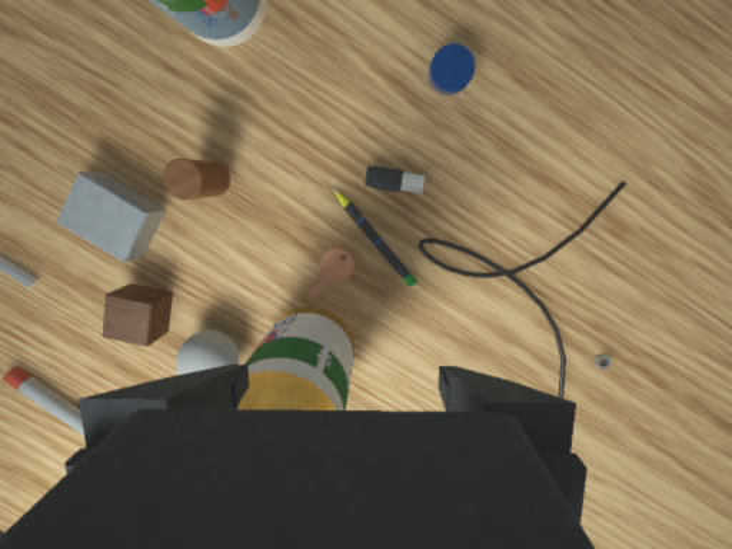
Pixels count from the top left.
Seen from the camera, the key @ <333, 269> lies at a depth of 310 mm.
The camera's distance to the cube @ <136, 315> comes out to 293 mm.
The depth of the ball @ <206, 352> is 291 mm.
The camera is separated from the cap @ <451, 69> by 269 mm.
